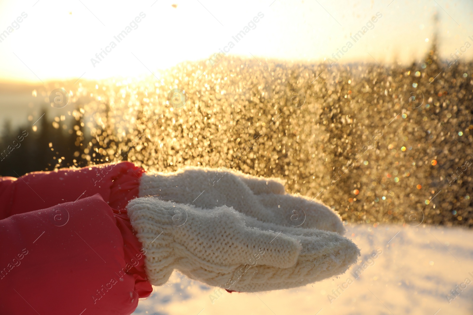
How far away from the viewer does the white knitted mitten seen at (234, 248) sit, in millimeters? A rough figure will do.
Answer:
Approximately 429 millimetres.
